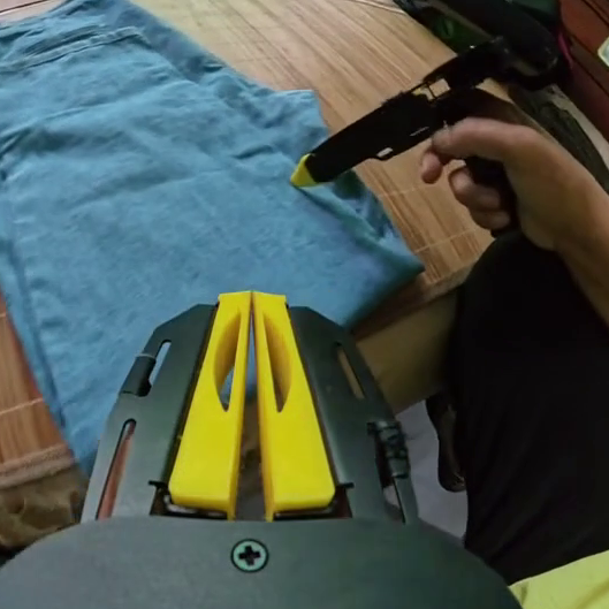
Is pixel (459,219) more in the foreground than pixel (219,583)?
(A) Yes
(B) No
(B) No
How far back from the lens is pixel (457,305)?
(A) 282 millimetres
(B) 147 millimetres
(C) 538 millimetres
(A) 282 millimetres
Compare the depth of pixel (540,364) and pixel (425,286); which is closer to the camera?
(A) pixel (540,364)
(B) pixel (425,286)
(A) pixel (540,364)
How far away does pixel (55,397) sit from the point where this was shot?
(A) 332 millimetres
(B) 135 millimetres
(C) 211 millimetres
(B) 135 millimetres
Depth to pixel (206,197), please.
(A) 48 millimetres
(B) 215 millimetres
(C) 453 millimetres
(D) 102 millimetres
(B) 215 millimetres
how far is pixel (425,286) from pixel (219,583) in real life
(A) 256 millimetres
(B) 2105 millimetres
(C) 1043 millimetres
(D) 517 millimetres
(A) 256 millimetres
